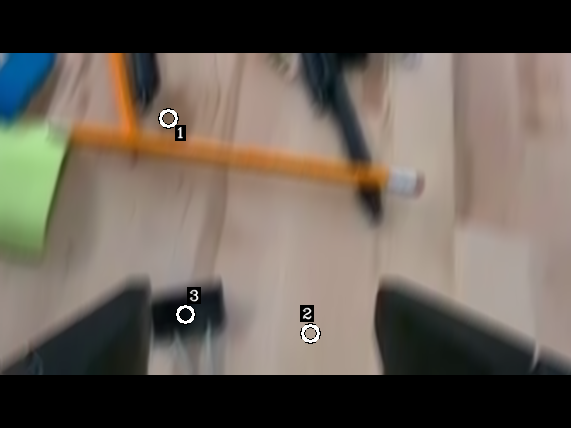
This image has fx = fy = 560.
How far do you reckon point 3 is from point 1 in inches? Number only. 4.1
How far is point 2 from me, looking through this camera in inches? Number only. 10.2
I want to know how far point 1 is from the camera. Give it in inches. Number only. 11.2
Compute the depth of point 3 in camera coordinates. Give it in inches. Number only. 9.5
